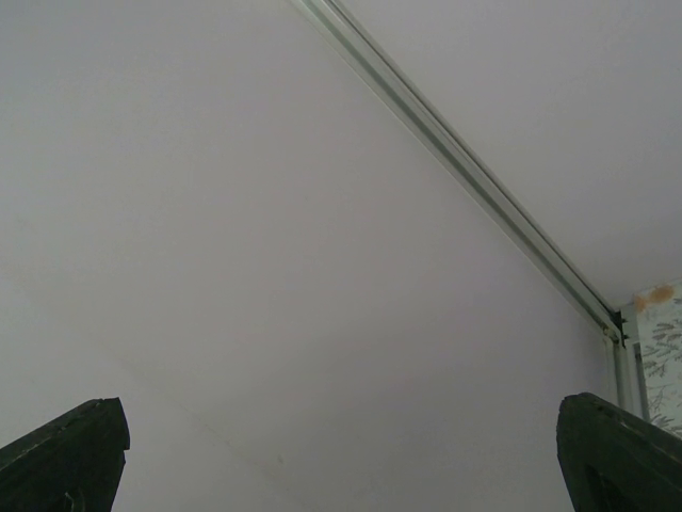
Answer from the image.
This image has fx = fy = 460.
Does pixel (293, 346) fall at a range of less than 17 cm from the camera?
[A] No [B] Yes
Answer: A
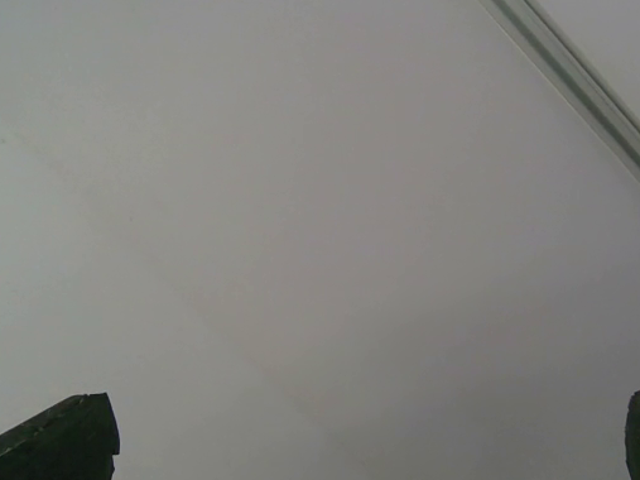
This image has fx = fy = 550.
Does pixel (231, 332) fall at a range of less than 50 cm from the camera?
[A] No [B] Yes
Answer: B
